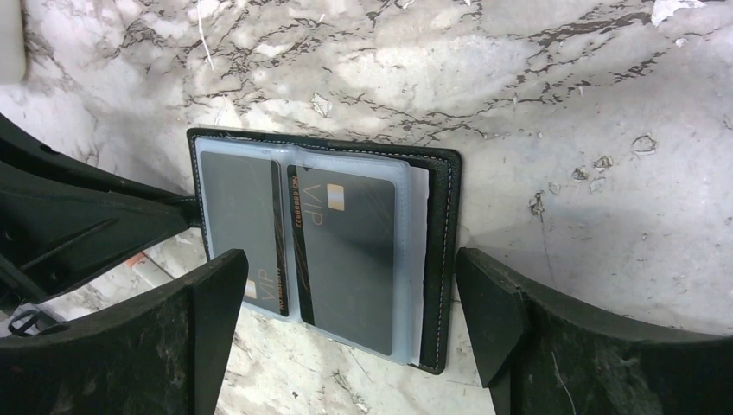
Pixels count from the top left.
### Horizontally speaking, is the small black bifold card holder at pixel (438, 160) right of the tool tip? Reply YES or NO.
YES

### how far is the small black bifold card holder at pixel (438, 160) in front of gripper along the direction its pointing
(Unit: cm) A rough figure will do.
2

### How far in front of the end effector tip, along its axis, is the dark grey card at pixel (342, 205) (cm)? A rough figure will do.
2

